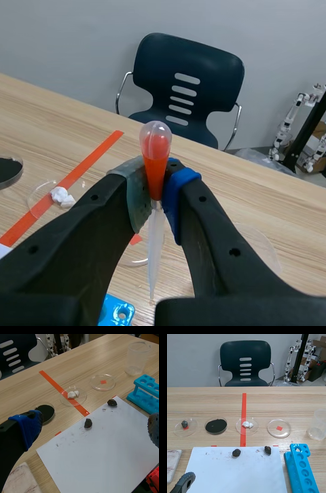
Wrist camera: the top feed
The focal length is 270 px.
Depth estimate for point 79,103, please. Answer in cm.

65.5 cm

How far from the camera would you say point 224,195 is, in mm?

494 mm

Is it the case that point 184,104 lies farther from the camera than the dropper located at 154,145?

Yes

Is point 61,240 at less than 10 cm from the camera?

Yes

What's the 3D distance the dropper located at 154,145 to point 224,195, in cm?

43.0 cm

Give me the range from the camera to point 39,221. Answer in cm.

38.3 cm

